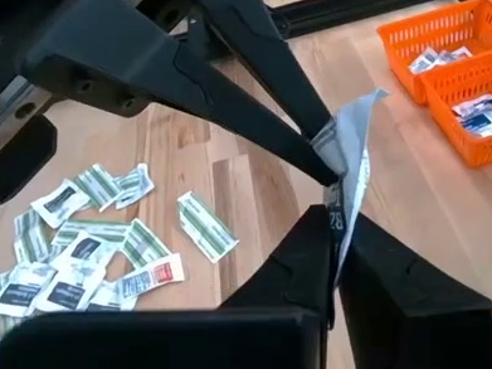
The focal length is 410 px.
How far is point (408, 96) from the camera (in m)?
0.508
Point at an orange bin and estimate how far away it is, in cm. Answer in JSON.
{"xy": [472, 24], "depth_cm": 53.9}
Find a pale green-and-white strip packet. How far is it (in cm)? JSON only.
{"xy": [201, 224], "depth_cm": 42.9}
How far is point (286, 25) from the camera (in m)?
0.639
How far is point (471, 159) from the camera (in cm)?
40.4
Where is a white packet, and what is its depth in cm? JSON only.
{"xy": [61, 204], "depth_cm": 48.2}
